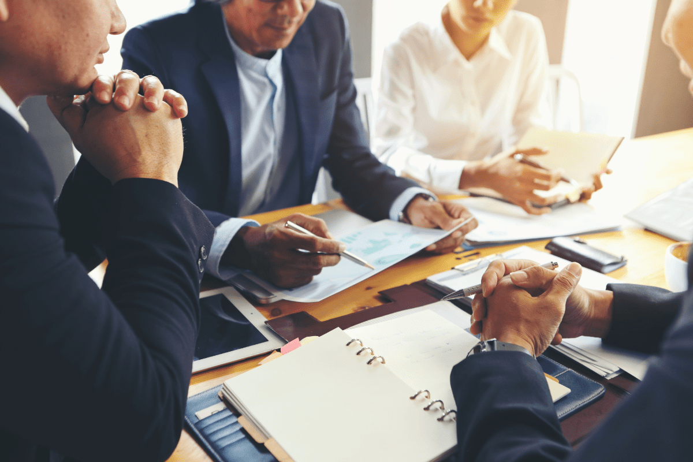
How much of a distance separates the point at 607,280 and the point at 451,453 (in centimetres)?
61

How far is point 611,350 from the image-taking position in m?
0.76

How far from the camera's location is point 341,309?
889 millimetres

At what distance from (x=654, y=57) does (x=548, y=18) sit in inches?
49.3

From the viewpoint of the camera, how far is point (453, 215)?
126 cm

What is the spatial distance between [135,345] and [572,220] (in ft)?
3.93

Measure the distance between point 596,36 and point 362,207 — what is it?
3.76 m

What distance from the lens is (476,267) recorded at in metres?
1.04

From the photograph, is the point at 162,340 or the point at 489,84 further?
the point at 489,84

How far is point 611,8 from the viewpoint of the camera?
163 inches

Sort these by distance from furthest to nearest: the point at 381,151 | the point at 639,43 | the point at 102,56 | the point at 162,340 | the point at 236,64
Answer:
the point at 639,43, the point at 381,151, the point at 236,64, the point at 102,56, the point at 162,340

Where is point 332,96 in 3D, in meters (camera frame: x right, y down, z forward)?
(-0.04, -0.43, 1.55)

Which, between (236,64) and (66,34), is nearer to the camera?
(66,34)

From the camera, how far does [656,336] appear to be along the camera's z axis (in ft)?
2.45

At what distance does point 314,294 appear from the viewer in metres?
0.93

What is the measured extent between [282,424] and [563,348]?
0.45m

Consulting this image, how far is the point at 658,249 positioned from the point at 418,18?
2.46 metres

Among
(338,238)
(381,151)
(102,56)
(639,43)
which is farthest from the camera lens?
(639,43)

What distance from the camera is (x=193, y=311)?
1.87 ft

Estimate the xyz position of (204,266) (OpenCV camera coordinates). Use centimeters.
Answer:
(-19, 5, 66)

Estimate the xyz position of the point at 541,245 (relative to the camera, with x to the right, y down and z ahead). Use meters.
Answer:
(0.48, 0.03, 1.18)

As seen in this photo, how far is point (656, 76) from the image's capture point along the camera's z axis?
4.29 m

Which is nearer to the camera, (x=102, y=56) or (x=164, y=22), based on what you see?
(x=102, y=56)
